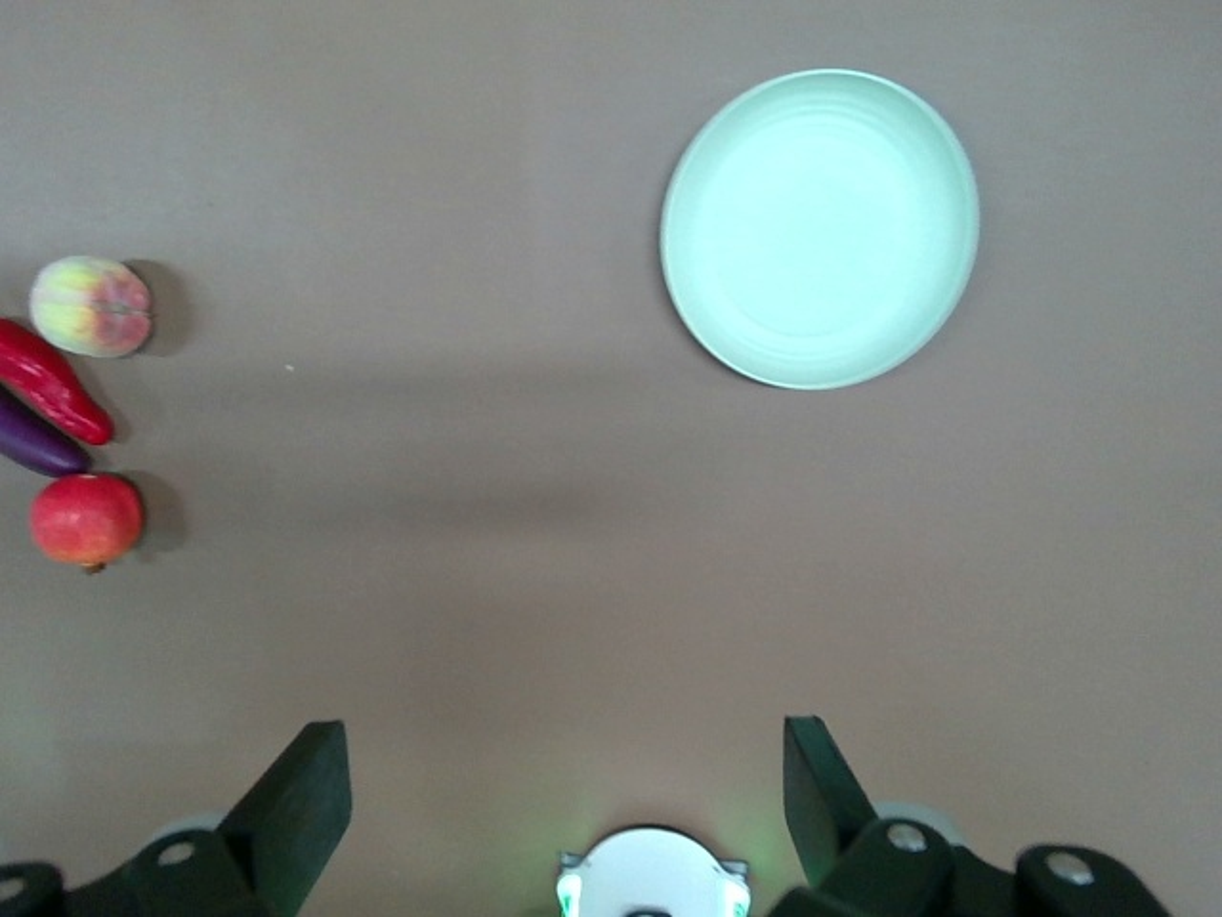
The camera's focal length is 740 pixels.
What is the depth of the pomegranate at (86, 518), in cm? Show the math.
Real size ≈ 8.4 cm
Endpoints: (86, 474), (86, 572)
Size in the image = 572 - 474 = 98 px
Depth = focal length · real size / size in the image = 740 · 8.4 / 98 = 63.4 cm
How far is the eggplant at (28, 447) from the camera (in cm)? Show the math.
Real size ≈ 4.3 cm
Endpoints: (17, 463), (48, 422)
Size in the image = √((48 - 17)² + (463 - 422)²) = 51 px
Depth = focal length · real size / size in the image = 740 · 4.3 / 51 = 62.4 cm
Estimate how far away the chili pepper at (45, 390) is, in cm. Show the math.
Real size ≈ 4.3 cm
Endpoints: (34, 405), (67, 363)
Size in the image = √((67 - 34)² + (405 - 363)²) = 53 px
Depth = focal length · real size / size in the image = 740 · 4.3 / 53 = 60.0 cm
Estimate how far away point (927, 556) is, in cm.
61.7
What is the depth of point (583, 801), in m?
0.709
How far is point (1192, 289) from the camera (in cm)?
54.4
